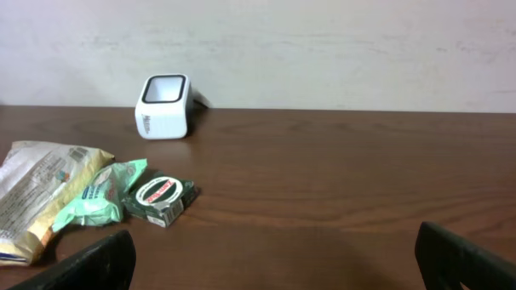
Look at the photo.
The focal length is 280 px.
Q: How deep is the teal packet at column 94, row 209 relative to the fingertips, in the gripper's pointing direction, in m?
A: Approx. 0.18 m.
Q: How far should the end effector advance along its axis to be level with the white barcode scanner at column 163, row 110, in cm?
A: 38 cm along the approach axis.
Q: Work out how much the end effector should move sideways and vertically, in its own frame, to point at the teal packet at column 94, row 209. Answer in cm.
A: To line the gripper up with the teal packet at column 94, row 209 in its own frame, it should move 20 cm to the left and 11 cm down.
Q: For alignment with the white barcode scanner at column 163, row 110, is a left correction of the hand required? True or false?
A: true
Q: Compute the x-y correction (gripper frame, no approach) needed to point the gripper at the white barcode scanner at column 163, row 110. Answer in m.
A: Move 0.18 m to the left and 0.06 m down.
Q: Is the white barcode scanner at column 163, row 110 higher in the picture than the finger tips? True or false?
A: True.
